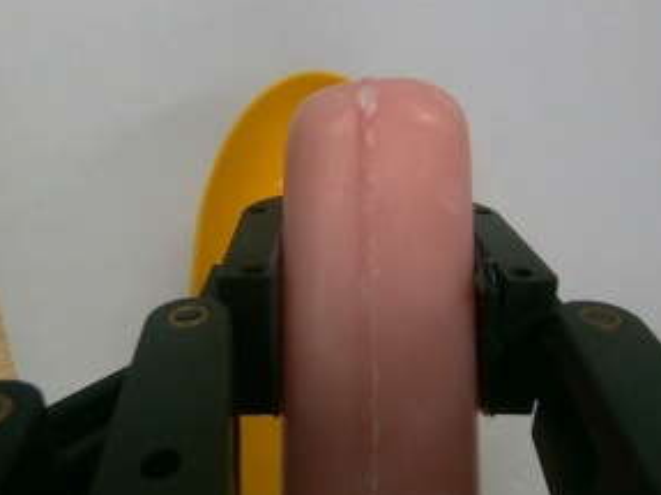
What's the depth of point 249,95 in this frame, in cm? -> 19.6
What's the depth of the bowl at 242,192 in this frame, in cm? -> 14.1
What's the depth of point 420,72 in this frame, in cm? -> 19.9
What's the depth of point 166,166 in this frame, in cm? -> 19.1
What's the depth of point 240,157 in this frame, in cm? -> 13.8
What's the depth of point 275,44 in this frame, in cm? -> 20.0
